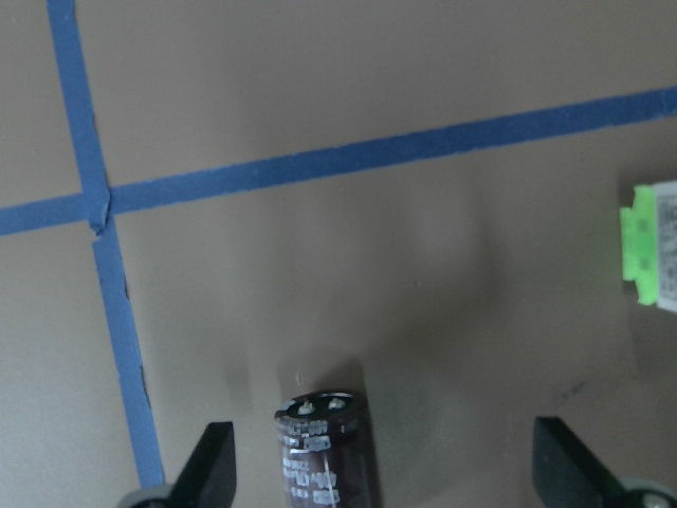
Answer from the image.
### From where this photo was taken, how far away is the surface at (526,168), in cm? Digits only.
16.4

### So how far away from us is the surface at (140,214) in this picture, in cm? Digits only.
17.3

### From this vantage point, how far off is the surface at (25,431), in cm? Digits only.
18.1

### Please compute the straight-line distance between the surface at (526,168) and the surface at (25,431). I need it in cm. Digits only.
20.3

